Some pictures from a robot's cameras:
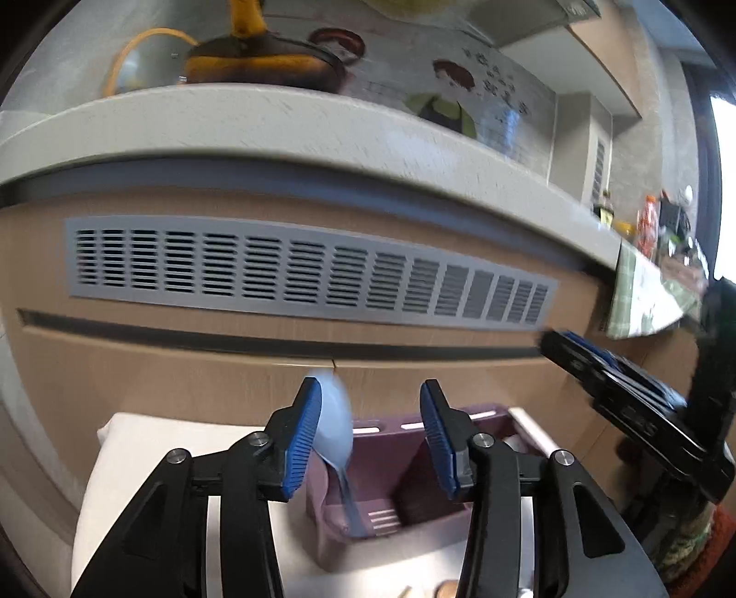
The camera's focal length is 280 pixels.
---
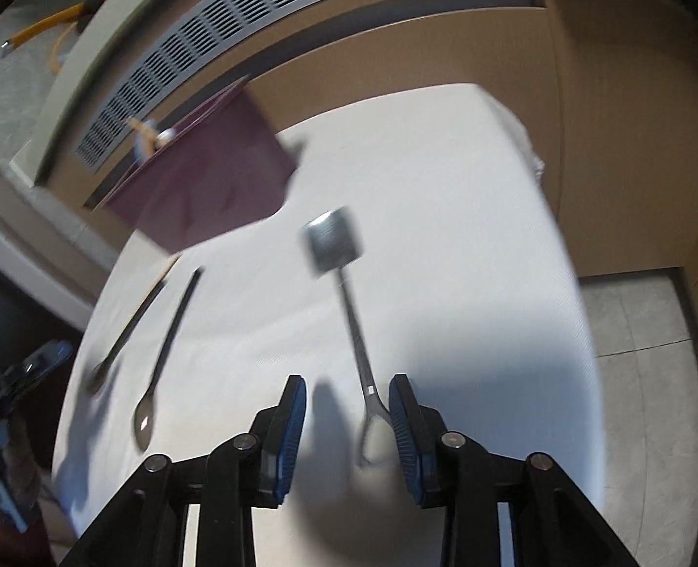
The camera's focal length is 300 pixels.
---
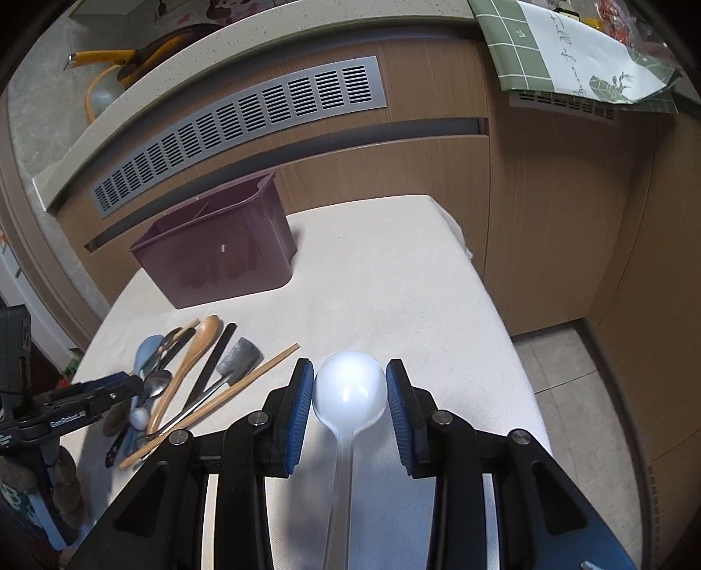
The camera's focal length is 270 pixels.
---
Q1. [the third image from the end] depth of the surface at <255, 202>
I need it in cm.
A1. Roughly 20.1 centimetres

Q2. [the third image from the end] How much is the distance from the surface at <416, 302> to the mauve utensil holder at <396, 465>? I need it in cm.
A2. Roughly 15.3 centimetres

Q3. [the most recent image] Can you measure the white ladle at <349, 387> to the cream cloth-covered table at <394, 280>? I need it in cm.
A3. Roughly 16.2 centimetres

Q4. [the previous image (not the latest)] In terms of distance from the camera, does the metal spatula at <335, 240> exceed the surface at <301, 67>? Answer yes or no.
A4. No

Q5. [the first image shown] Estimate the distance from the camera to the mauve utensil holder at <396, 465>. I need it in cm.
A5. Roughly 20.6 centimetres

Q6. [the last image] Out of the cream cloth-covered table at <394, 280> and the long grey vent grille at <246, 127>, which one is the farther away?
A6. The long grey vent grille

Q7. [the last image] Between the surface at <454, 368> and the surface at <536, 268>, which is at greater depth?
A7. The surface at <536, 268>

